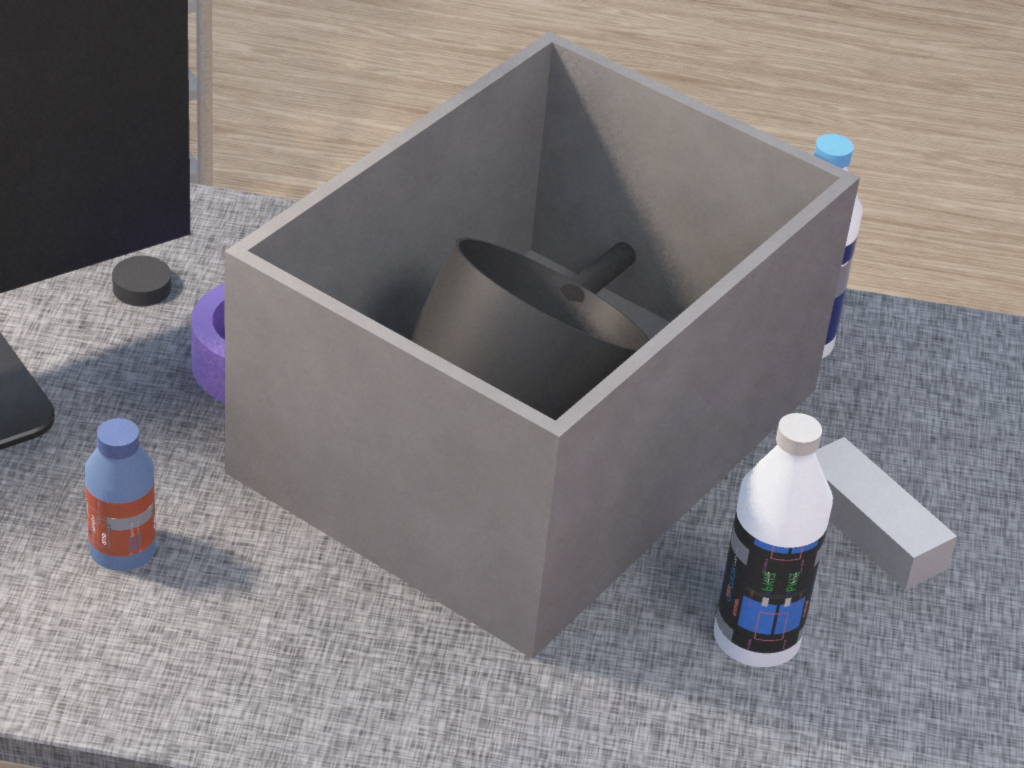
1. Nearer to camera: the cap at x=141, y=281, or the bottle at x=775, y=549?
The bottle.
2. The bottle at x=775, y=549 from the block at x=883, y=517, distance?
About 0.19 meters.
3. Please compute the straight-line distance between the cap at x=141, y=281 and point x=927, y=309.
About 0.68 meters.
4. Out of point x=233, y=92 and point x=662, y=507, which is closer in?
Point x=662, y=507.
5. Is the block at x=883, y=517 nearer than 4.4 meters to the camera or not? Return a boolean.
True
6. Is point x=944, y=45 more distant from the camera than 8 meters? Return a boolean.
False
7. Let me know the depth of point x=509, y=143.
About 2.02 meters.
